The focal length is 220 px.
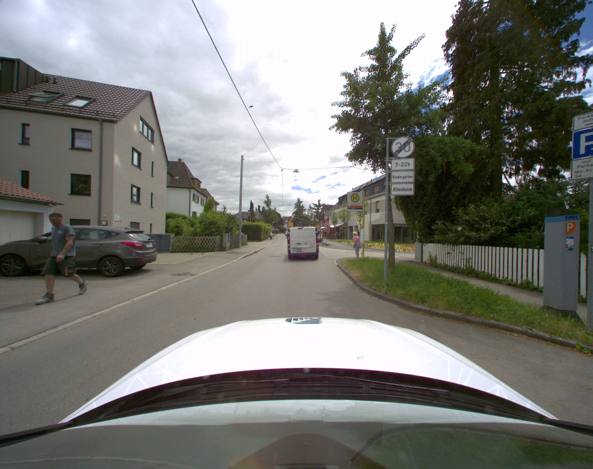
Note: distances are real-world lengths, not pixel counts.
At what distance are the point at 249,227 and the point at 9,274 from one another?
25.5 m

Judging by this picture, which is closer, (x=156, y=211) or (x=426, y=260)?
(x=426, y=260)

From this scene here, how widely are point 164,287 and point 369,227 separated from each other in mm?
33270

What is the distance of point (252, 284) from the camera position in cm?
682

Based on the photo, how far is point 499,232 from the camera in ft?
23.7

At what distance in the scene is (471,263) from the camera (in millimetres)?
8122

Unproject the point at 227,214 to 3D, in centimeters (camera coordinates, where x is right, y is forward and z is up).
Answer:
(-635, 1933, 164)

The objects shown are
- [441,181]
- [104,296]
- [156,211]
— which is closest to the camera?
[104,296]

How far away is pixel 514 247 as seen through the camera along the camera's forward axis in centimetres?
648

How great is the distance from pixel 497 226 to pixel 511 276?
62.5 inches

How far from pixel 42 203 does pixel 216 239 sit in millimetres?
8555

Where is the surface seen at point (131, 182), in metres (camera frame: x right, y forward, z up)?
(-12.59, 16.56, 3.72)

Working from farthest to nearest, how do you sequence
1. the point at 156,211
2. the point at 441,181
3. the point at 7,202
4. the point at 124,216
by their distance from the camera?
the point at 156,211 > the point at 124,216 > the point at 441,181 > the point at 7,202

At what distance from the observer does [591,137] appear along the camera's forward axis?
10.8 ft

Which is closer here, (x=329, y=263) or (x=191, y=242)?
(x=329, y=263)

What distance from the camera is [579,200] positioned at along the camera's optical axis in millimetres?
5949

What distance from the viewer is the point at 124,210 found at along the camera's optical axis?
15596 millimetres

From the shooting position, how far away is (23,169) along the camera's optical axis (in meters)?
13.2

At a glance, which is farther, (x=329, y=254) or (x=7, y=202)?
(x=329, y=254)

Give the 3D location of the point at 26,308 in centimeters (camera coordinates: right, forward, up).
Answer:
(-554, 448, -149)

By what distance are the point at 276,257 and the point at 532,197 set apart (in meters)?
12.1

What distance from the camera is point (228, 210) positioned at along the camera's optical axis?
19608mm

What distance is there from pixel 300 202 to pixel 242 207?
5730 cm
